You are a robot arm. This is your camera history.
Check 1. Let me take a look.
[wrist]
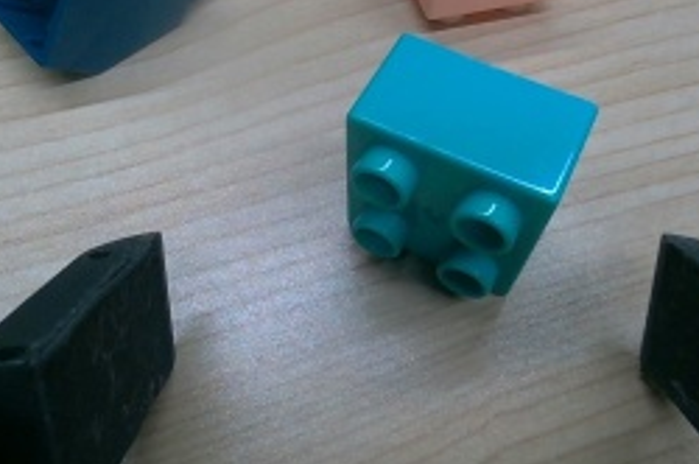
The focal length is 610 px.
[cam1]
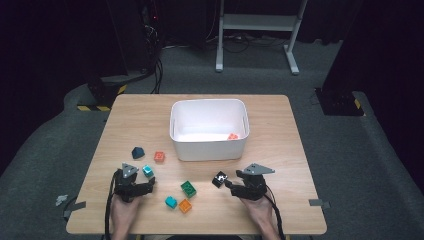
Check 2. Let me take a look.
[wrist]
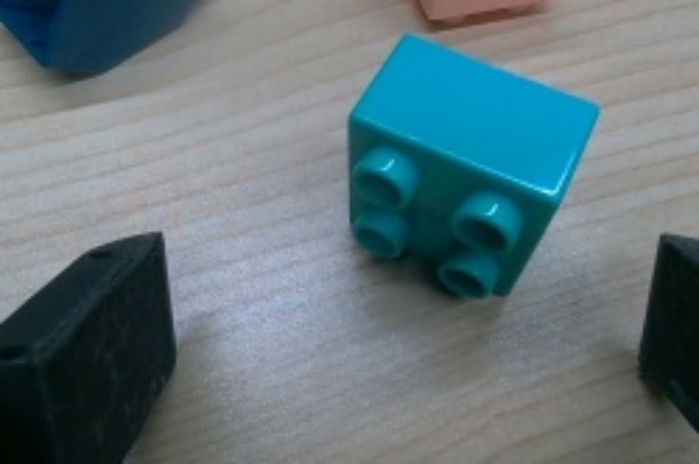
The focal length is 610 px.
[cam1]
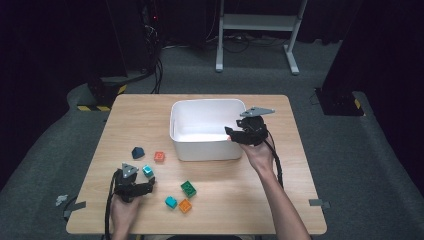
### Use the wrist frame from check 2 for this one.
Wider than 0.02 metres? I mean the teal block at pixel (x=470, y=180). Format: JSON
{"answer": true}

